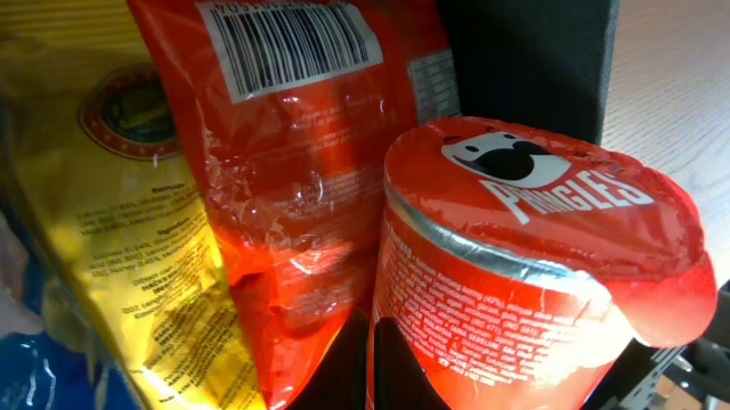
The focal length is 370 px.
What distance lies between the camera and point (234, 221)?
0.316ft

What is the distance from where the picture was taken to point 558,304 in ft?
0.221

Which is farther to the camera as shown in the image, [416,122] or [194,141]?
[416,122]

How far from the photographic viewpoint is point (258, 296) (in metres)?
0.118

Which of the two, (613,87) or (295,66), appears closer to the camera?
(295,66)

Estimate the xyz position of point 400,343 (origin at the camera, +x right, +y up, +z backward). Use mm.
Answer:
(7, -29, -77)

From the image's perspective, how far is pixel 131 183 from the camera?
0.089 metres

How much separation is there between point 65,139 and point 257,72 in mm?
47

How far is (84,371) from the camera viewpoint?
0.079m

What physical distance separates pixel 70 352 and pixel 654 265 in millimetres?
116

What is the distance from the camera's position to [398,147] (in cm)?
9.5

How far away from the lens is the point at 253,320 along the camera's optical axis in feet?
0.400

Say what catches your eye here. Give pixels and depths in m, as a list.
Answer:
- orange-red bag [308,171]: 0.097 m

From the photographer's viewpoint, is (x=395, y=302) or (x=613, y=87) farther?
(x=613, y=87)

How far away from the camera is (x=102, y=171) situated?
0.086 metres

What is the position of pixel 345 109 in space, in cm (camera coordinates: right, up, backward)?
(-0.6, 2.5, -9.7)
